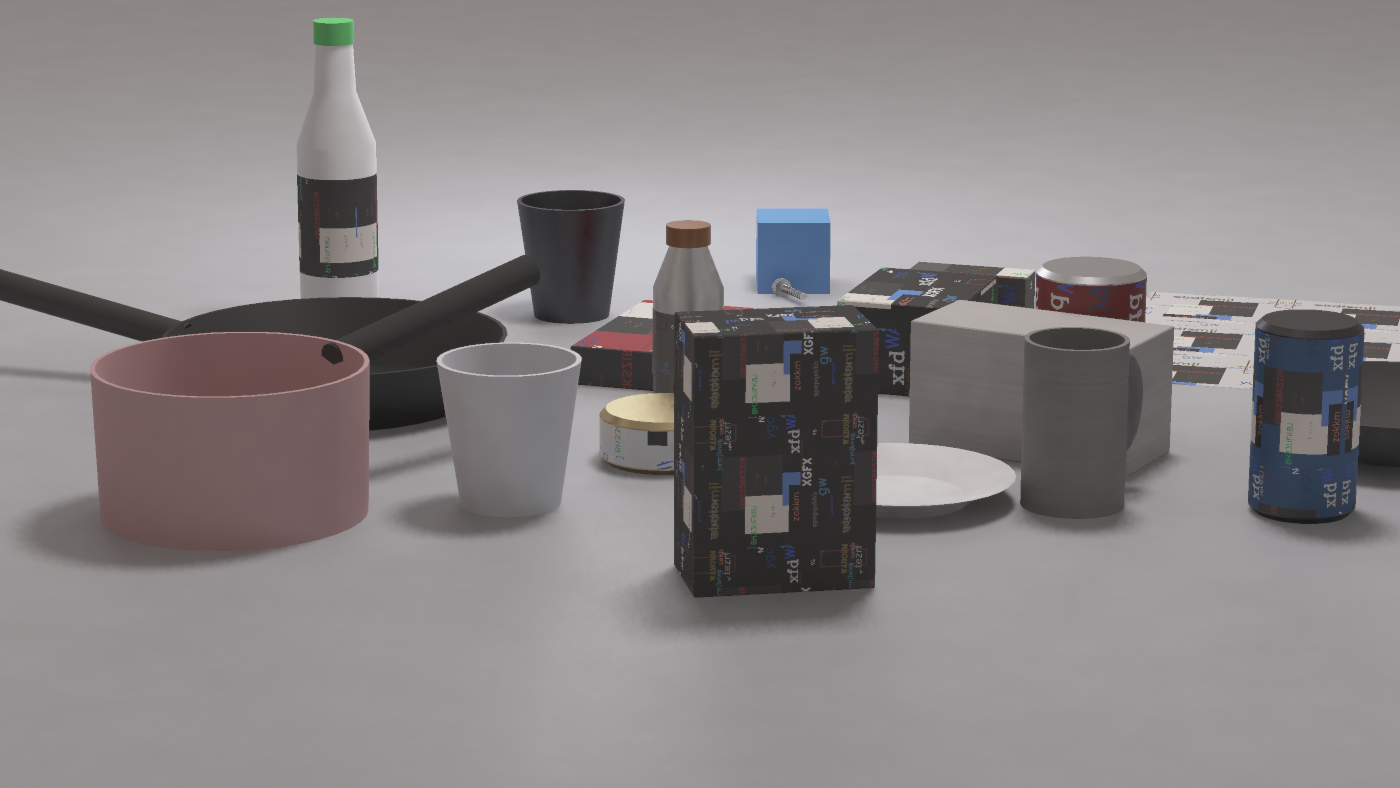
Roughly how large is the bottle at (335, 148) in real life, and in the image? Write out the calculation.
Physical size ≈ 20.9 cm
Endpoints: (333, 18), (339, 296)
Apparent size = √((339 − 333)² + (296 − 18)²) = 278 px
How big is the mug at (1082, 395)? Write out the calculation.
Physical size ≈ 12.4 cm
Endpoints: (1079, 518), (1084, 327)
Apparent size = √((1084 − 1079)² + (518 − 327)²) = 191 px
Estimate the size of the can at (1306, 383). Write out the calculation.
Physical size ≈ 13.1 cm
Endpoints: (1300, 523), (1310, 309)
Apparent size = √((1310 − 1300)² + (523 − 309)²) = 214 px
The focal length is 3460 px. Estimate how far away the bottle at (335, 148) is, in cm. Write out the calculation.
Distance from the camera = focal length × physical size / apparent size = 3460 × 20.9 / 278 = 260.1 cm
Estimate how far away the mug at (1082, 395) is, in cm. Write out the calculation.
Distance from the camera = focal length × physical size / apparent size = 3460 × 12.4 / 191 = 224.6 cm
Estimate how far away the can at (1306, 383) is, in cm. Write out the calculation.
Distance from the camera = focal length × physical size / apparent size = 3460 × 13.1 / 214 = 211.8 cm
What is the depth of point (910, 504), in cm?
215.1
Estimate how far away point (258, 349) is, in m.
2.203
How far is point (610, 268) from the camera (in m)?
2.648
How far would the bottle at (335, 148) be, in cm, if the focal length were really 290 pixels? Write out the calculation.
Distance from the camera = focal length × physical size / apparent size = 290 × 20.9 / 278 = 21.8 cm
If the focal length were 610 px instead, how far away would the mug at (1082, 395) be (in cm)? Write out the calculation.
Distance from the camera = focal length × physical size / apparent size = 610 × 12.4 / 191 = 39.6 cm
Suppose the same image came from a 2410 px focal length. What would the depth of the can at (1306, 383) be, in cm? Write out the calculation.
Distance from the camera = focal length × physical size / apparent size = 2410 × 13.1 / 214 = 147.5 cm
